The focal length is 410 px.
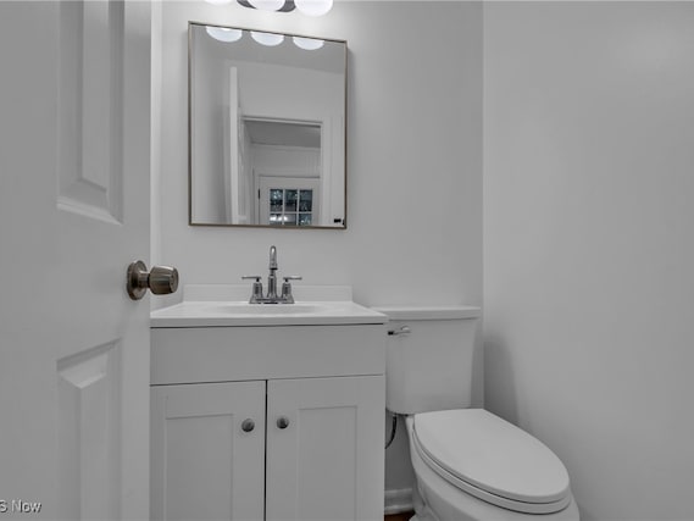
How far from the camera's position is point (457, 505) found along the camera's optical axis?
0.93 m

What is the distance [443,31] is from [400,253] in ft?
3.03

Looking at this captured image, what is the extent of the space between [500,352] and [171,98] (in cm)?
152

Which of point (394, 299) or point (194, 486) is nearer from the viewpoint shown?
point (194, 486)

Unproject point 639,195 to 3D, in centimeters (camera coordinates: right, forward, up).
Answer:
(73, 98, 16)

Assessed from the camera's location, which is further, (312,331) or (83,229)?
(312,331)

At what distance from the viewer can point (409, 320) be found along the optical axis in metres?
1.38

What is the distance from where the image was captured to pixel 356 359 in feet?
3.40

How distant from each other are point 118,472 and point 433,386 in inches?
41.8

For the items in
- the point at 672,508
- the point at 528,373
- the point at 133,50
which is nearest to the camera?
the point at 133,50

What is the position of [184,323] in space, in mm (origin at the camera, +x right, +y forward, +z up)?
(-378, 964, -148)

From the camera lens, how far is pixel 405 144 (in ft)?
5.24

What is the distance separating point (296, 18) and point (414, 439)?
1526mm

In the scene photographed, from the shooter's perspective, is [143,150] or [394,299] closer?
[143,150]

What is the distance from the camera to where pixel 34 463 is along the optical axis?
345mm

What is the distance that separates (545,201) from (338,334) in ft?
2.72

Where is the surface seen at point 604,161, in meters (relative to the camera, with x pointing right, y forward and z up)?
(0.71, 1.08, 0.27)

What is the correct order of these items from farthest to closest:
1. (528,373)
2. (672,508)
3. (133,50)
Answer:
(528,373) > (672,508) > (133,50)

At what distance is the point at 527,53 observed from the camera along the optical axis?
1.41 metres

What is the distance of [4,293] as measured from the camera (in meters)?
0.31

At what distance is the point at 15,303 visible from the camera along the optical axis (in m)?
0.32

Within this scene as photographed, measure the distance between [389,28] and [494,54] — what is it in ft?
1.43

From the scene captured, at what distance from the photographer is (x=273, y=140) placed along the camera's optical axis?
1.51m
